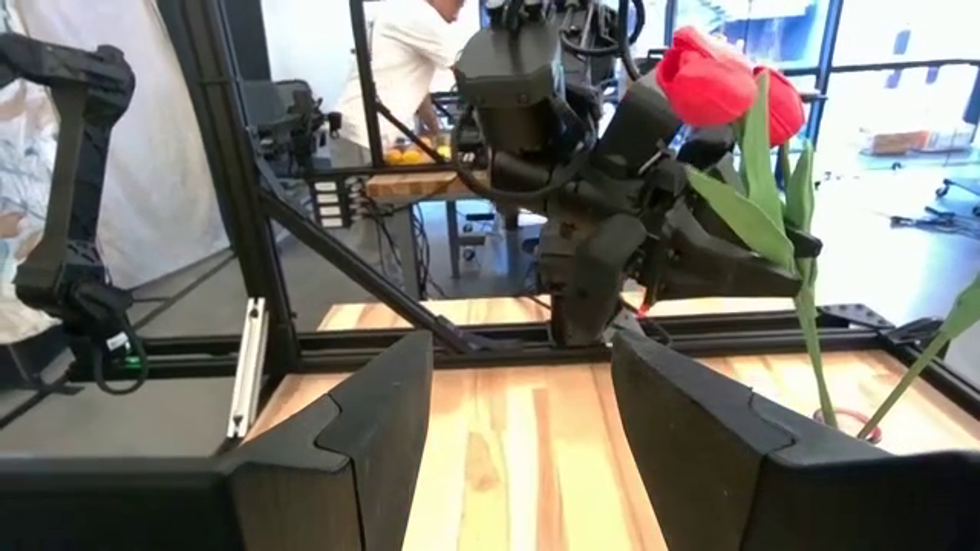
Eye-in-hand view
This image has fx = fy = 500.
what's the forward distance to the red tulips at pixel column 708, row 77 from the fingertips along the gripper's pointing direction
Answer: 17.2 cm in the pointing direction.
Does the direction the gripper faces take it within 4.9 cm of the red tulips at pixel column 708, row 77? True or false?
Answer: false
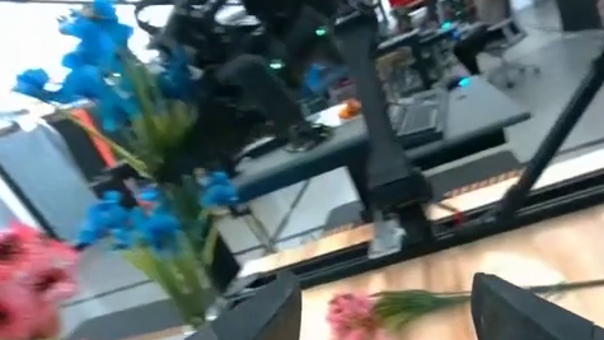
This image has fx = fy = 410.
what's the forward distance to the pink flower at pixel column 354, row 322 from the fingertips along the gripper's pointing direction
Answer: 35.1 cm in the pointing direction.
